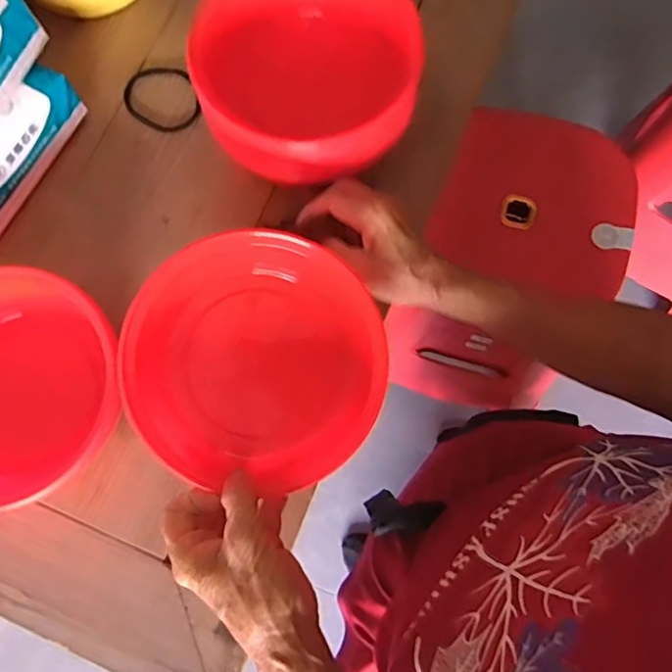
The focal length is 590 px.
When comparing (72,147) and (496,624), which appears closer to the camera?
(496,624)

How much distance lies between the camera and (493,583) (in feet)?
1.043

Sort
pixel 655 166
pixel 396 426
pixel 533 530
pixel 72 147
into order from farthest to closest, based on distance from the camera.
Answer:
1. pixel 396 426
2. pixel 655 166
3. pixel 72 147
4. pixel 533 530

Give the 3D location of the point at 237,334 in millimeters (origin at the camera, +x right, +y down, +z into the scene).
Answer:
(-73, -1, 438)

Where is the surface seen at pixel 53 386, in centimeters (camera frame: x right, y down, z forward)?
(-22.4, 4.0, 47.0)

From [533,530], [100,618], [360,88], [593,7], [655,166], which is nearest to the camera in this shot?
[533,530]

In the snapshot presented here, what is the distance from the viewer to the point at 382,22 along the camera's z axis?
0.464m

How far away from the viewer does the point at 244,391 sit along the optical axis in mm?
438

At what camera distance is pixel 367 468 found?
1.317 m

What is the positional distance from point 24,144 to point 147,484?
0.960 feet

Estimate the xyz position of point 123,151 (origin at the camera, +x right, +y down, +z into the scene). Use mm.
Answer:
(-190, -166, 531)

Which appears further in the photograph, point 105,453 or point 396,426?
point 396,426

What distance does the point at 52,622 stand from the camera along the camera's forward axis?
0.434m

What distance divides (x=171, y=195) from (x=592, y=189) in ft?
1.698

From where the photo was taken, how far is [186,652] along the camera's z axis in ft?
1.394

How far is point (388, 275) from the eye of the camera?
43.1 cm

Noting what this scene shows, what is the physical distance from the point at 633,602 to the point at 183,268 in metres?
0.330

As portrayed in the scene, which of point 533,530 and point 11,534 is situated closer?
point 533,530

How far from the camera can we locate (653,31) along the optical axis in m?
1.872

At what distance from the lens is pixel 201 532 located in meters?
0.368

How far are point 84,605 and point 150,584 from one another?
5.0 cm

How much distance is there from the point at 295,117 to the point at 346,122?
0.042 meters

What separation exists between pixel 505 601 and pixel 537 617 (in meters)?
0.023
